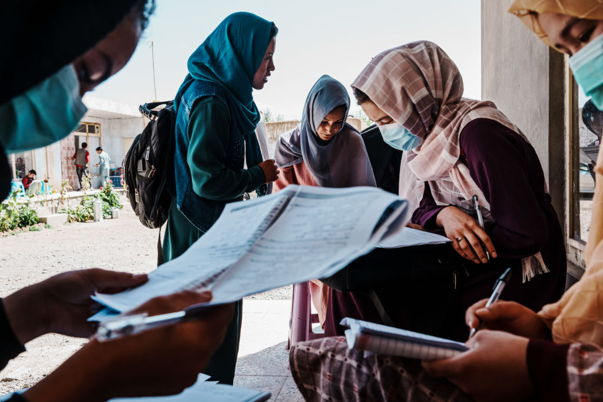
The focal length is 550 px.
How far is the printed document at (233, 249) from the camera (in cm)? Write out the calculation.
Edge pixels: (95, 296), (409, 213)
Physical size ≈ 45.9 cm
Size in pixels = √((409 − 95)² + (296 − 213)²) = 325 px
Distance = focal length × physical size / size in pixels = 550 × 45.9 / 325 = 77.7 cm
